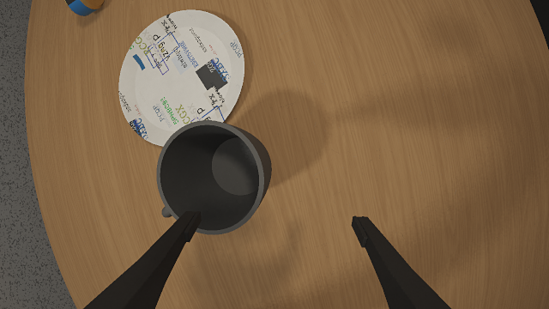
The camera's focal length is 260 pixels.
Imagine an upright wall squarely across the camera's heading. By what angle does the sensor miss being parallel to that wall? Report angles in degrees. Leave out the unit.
84
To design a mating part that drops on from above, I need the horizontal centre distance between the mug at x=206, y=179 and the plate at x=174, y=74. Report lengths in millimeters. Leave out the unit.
144
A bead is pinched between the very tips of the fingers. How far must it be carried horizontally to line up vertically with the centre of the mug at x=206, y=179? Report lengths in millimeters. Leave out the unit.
63
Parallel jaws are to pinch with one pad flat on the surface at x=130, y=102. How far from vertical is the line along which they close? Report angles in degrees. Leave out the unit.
36
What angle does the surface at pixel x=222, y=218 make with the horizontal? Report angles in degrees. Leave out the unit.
88
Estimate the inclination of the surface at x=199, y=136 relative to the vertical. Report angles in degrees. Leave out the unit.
2
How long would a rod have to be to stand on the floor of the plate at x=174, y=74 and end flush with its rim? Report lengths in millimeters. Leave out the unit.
14
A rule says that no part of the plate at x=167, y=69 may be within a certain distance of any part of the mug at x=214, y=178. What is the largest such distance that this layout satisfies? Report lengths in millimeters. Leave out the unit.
11
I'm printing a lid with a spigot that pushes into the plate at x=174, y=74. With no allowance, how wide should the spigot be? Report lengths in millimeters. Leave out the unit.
183
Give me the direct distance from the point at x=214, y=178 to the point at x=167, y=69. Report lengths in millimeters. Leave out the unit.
161
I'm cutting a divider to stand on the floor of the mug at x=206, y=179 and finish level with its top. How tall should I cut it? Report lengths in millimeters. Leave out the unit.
112
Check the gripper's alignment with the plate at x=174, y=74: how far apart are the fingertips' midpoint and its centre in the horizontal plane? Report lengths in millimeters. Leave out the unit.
194
